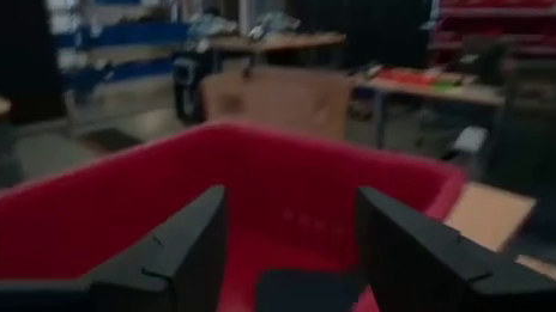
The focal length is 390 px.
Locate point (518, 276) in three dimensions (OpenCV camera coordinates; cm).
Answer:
(3.7, 1.9, 6.2)

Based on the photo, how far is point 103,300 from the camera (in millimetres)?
37

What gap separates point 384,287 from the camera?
3.53 inches

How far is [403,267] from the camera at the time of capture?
0.080 metres

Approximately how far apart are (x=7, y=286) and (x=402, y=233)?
6.7cm

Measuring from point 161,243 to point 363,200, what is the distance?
5.3 centimetres

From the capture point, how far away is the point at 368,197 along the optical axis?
98mm

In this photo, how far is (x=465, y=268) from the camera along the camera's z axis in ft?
0.212

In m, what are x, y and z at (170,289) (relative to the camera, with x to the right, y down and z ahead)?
(-0.016, 0.020, 0.058)

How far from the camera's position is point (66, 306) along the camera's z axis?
3.5 cm

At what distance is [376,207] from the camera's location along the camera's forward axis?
9.2 cm

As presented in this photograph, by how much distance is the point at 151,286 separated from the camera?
55 mm

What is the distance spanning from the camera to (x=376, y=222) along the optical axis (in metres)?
0.092

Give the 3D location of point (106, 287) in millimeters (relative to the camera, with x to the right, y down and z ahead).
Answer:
(-17, 13, 38)

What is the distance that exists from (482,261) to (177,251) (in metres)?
0.052
